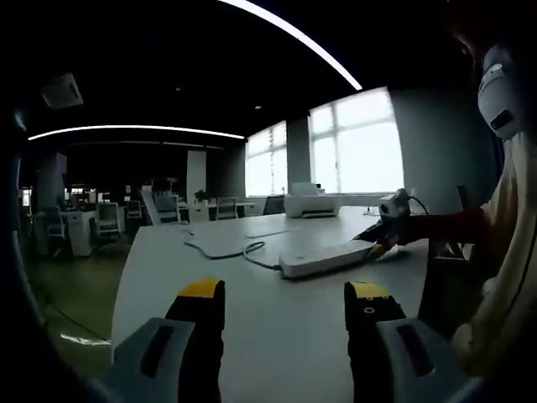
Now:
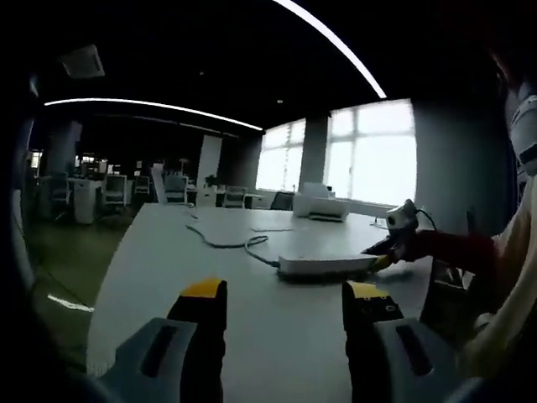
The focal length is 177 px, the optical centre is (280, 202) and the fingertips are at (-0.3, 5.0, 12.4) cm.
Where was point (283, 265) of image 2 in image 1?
[283, 267]
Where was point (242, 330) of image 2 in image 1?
[244, 334]
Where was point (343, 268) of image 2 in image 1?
[342, 262]
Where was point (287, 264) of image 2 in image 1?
[286, 265]
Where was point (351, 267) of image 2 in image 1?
[349, 260]
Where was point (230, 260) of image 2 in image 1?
[231, 269]
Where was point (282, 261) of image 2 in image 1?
[282, 263]
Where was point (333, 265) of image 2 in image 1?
[332, 261]
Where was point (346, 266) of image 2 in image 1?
[344, 260]
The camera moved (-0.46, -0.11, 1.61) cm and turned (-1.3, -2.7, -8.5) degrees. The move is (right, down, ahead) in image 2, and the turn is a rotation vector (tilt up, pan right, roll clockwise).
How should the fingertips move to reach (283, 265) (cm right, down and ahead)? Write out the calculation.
Same point in image 1: (283, 267)
Lens distortion: small
With the camera's turn undone = (283, 267) rotated by (1.3, 2.7, 8.5) degrees = (282, 263)
Shift in y = 263 − 265 = -2 px, too small to triangulate
Depth by eye ≈ 30.6 cm
Right of the camera ≈ 0.5 cm
Down from the camera ≈ 11.5 cm
Offset = (right, down, depth) − fingertips = (0.5, 11.5, 30.6) − (-0.3, 5.0, 12.4) = (0.8, 6.5, 18.2) cm
Is that point where the fingertips would close? no
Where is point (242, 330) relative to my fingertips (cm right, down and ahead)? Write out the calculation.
Same point in image 1: (244, 334)
Lens distortion: too large to triangulate
Depth by eye ≈ 15.4 cm
Right of the camera ≈ -4.1 cm
Down from the camera ≈ 14.1 cm
Offset = (right, down, depth) − fingertips = (-4.1, 14.1, 15.4) − (-0.3, 5.0, 12.4) = (-3.8, 9.1, 3.0) cm
Is that point where the fingertips would close? no
